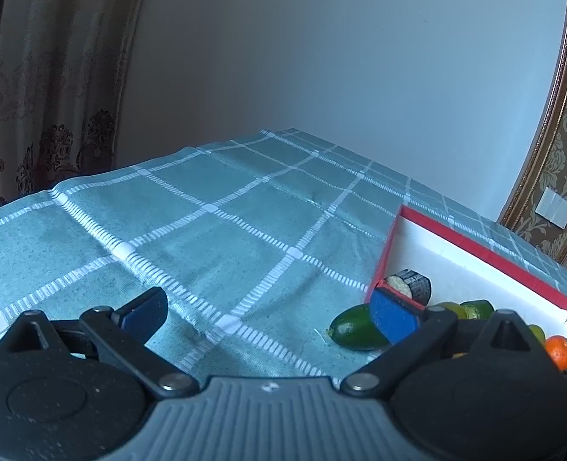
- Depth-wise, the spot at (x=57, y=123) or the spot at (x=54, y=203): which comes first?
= spot at (x=54, y=203)
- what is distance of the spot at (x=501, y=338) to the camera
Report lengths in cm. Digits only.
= 8.4
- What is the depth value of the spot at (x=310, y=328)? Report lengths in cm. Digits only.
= 20.2
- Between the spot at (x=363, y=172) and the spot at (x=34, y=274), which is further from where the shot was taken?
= spot at (x=363, y=172)
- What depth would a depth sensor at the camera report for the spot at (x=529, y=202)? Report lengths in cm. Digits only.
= 75.4
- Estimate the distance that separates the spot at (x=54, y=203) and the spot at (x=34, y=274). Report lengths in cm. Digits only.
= 8.9
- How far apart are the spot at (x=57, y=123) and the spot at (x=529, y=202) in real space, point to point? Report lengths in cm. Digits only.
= 137.8
